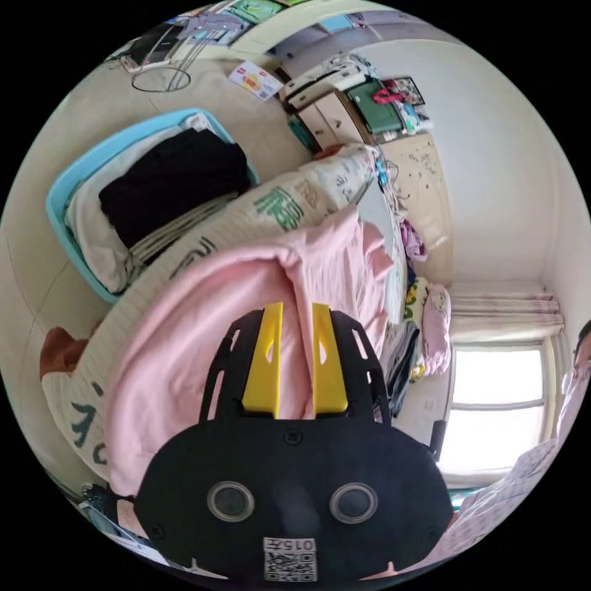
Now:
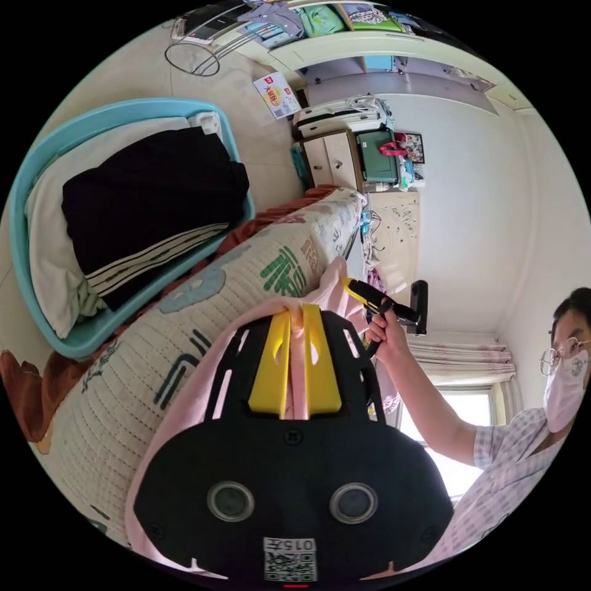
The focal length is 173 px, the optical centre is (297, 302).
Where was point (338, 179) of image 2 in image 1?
[342, 137]
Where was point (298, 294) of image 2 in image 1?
[293, 221]
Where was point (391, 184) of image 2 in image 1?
[398, 131]
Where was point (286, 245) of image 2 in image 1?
[278, 186]
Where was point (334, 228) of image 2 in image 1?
[337, 174]
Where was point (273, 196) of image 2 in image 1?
[282, 168]
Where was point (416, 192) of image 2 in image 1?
[427, 134]
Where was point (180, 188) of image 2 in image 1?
[189, 173]
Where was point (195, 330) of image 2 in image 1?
[202, 236]
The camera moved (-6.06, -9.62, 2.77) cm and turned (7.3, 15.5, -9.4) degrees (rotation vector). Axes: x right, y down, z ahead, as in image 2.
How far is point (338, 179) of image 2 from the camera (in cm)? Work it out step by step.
Same point in image 1: (342, 137)
Lens distortion: too large to triangulate
Depth by eye: about 99.4 cm
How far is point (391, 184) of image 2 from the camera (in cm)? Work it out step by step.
Same point in image 1: (398, 131)
Lens distortion: too large to triangulate
Depth by eye: about 112.7 cm
